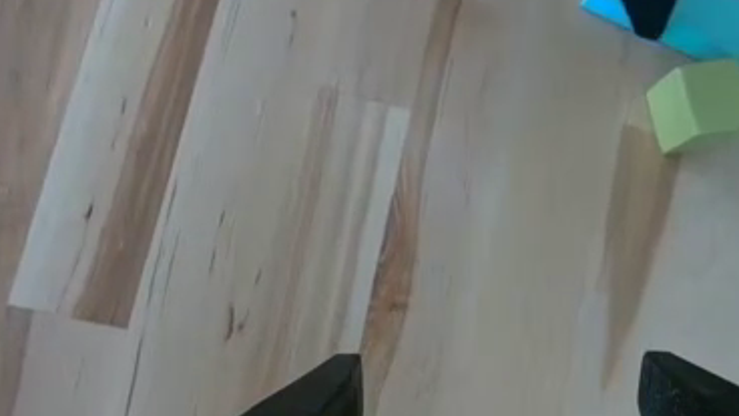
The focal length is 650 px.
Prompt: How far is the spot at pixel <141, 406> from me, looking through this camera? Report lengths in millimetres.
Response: Close to 255 mm.

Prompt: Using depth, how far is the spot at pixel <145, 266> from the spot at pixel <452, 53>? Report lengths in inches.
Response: Close to 6.2 in.

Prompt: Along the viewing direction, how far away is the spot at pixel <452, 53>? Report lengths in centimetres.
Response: Depth: 29.4 cm.

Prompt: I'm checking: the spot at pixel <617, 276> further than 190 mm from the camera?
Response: Yes

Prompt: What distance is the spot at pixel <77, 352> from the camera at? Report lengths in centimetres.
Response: It's about 25.8 cm away.

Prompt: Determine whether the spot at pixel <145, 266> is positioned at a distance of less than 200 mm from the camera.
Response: No

